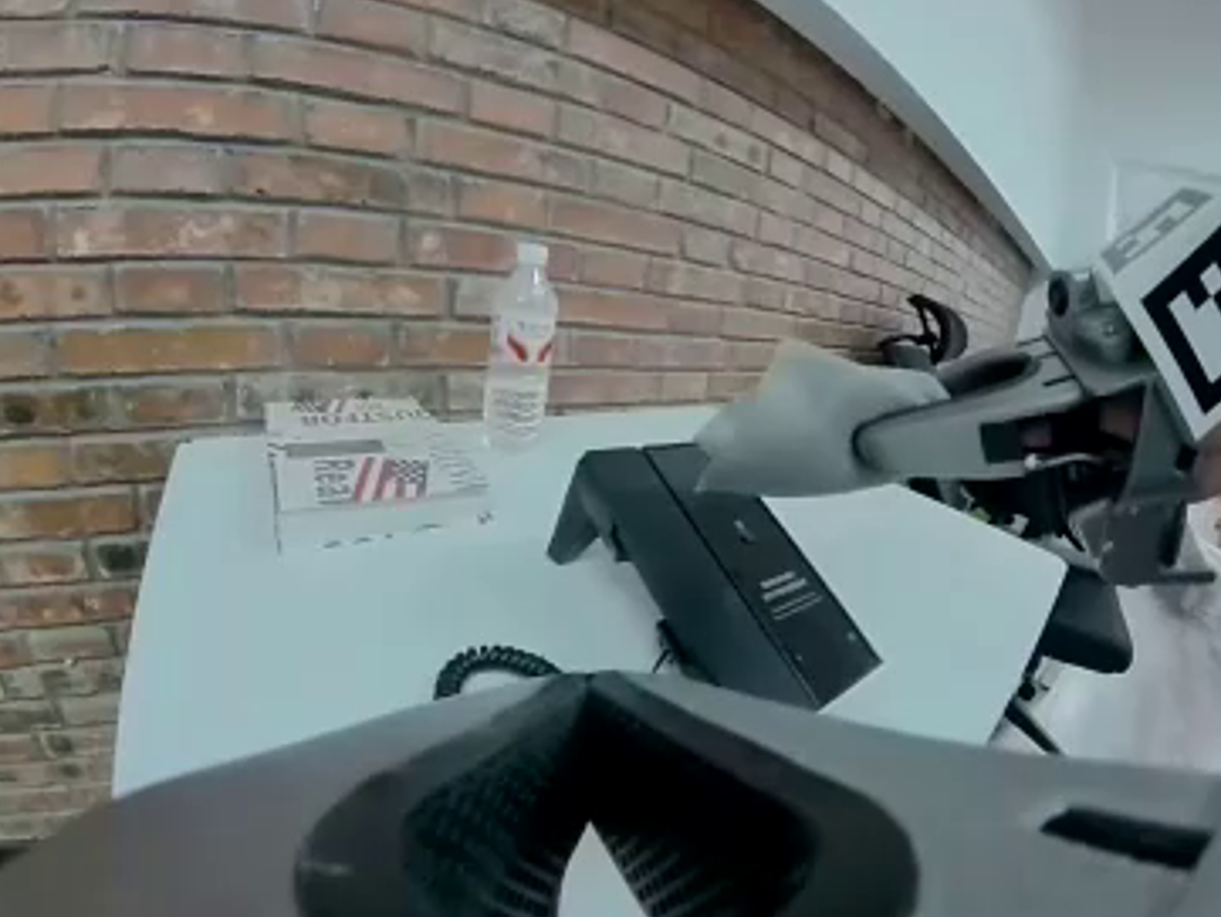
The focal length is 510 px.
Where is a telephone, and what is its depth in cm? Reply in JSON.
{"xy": [711, 566], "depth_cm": 27.7}
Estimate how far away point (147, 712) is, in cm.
18.2
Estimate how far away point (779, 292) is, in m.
0.937
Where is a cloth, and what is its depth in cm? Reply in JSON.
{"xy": [799, 414], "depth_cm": 24.3}
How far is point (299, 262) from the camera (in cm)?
48.8
